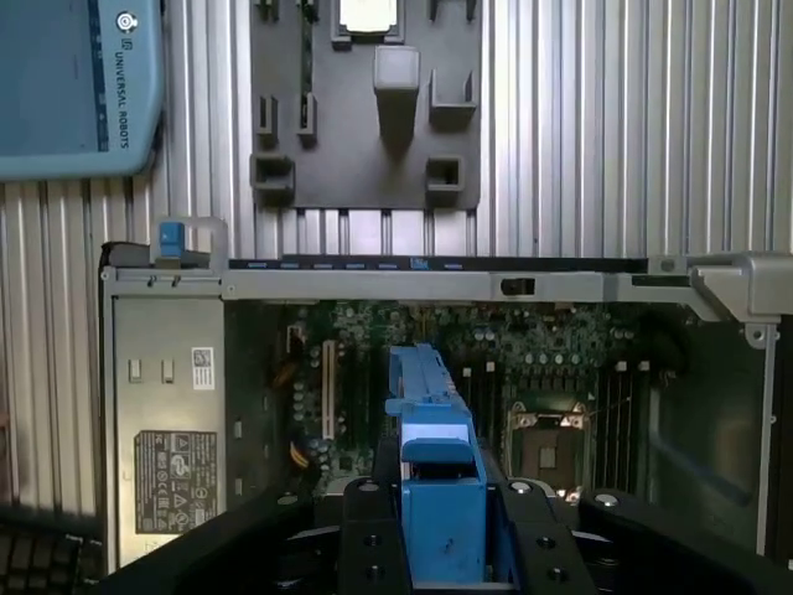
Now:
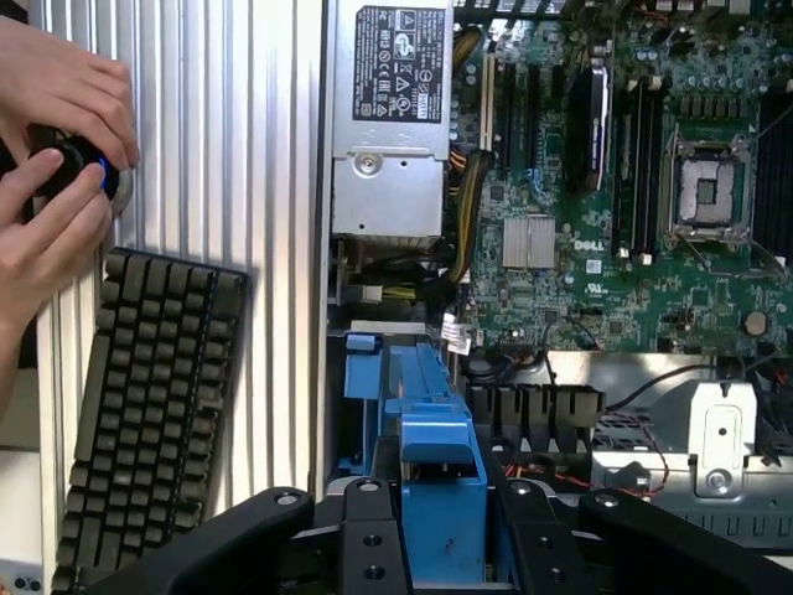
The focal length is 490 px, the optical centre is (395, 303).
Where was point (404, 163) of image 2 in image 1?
hidden
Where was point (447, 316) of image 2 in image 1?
out of view
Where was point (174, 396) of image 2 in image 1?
out of view
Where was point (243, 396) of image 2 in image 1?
out of view
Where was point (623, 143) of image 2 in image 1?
hidden
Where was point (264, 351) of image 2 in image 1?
out of view
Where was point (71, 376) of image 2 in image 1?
out of view
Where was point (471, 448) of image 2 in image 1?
on the gripper
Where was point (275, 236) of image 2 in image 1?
hidden
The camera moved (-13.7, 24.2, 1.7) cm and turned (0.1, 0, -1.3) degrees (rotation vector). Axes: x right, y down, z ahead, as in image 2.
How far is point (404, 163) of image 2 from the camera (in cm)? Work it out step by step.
Same point in image 1: hidden, so can't triangulate
Estimated depth: about 28.1 cm
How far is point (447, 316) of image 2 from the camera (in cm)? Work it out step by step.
Same point in image 1: out of view, so can't triangulate
Estimated depth: about 37.5 cm
